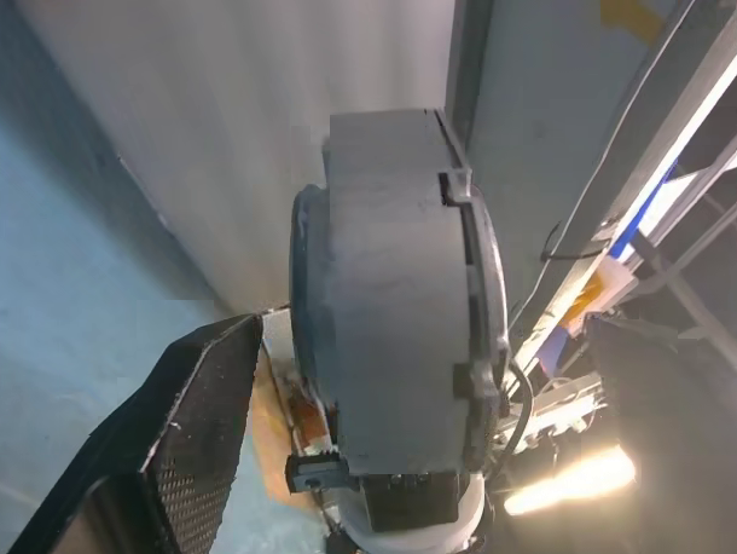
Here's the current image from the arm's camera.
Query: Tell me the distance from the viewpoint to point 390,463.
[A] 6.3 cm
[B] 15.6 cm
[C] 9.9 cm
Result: C
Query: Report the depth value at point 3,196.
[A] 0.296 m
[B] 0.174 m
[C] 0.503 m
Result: A
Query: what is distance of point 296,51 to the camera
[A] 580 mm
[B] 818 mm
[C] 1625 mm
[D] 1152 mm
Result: A
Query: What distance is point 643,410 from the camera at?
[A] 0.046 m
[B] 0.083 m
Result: B
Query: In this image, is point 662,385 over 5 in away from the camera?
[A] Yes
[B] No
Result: B
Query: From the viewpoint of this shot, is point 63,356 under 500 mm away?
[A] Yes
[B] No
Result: A
